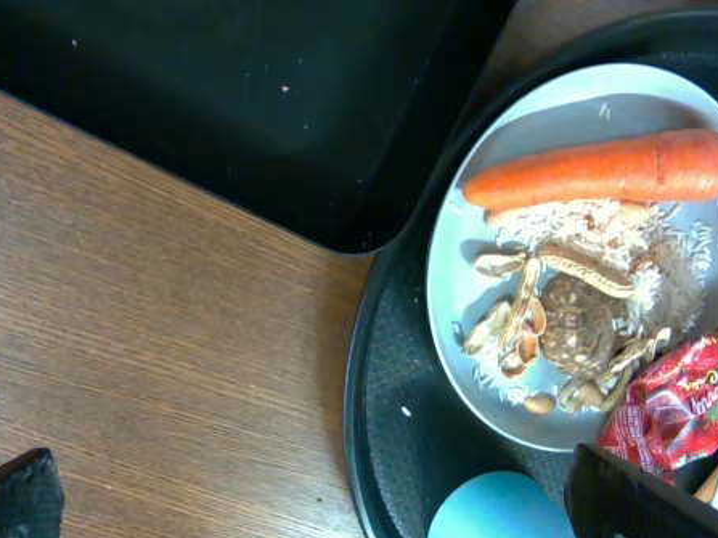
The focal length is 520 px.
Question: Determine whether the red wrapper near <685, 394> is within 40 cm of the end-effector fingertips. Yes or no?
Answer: yes

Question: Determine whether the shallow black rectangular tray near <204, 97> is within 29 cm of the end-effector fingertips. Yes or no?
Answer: yes

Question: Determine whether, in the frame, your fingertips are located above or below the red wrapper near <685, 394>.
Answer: below

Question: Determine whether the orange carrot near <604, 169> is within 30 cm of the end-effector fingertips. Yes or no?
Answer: yes

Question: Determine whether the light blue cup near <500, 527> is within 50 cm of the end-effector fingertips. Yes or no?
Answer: yes

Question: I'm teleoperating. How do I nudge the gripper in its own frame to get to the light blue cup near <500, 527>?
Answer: 8.9 cm to the right, 14.1 cm down, 10.5 cm forward

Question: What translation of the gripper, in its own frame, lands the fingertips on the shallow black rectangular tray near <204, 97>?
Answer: 4.6 cm to the left, 5.0 cm up, 15.7 cm forward

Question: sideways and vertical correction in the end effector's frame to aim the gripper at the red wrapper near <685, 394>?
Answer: 18.1 cm to the right, 8.5 cm down

